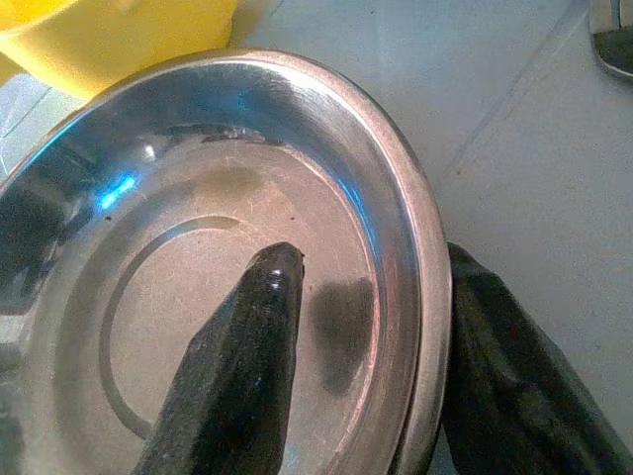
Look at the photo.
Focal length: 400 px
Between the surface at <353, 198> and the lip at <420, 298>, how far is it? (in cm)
5.1 cm
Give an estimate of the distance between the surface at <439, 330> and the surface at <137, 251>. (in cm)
12.6 cm
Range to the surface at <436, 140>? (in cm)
11.5 cm
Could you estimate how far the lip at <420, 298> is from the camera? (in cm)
7.1 cm
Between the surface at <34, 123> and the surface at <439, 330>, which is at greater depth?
the surface at <34, 123>
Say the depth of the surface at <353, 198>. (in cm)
11.7 cm
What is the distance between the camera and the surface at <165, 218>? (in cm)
15.6 cm
